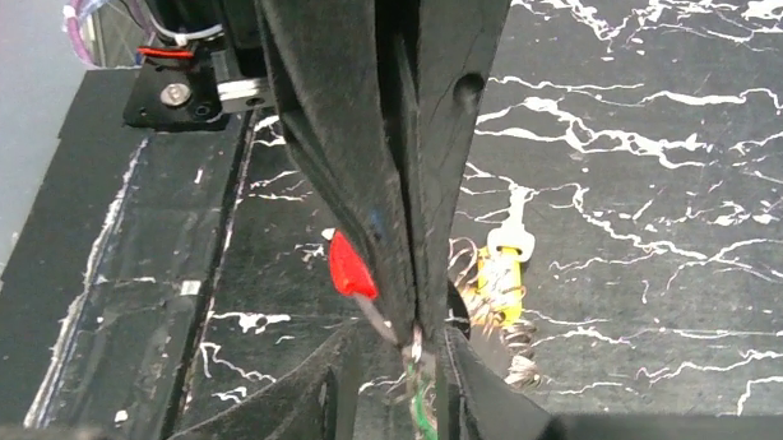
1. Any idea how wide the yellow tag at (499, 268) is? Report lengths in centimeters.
It's about 2.3 cm across.
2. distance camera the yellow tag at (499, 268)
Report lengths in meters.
Its depth is about 0.301 m.
